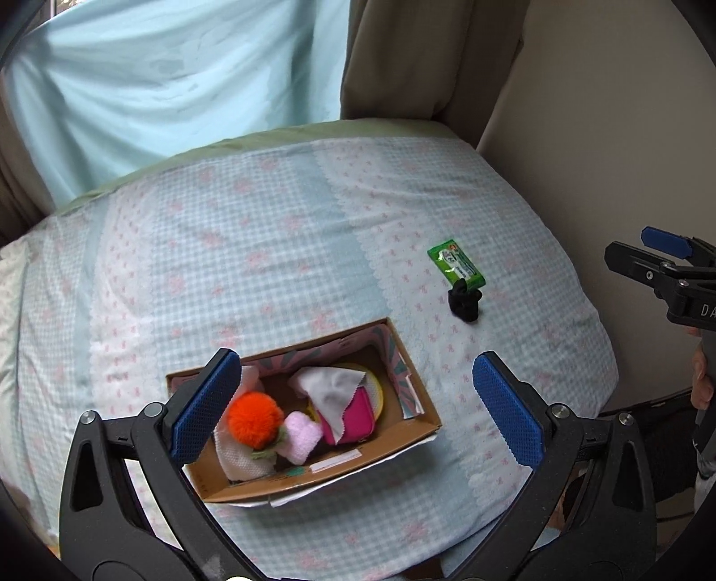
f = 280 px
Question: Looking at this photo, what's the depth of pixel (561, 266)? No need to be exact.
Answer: 594 millimetres

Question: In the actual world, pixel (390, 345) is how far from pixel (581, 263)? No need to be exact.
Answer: 781 millimetres

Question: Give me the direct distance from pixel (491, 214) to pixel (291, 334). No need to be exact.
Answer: 563 millimetres

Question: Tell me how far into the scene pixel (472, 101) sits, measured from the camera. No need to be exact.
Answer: 812 millimetres

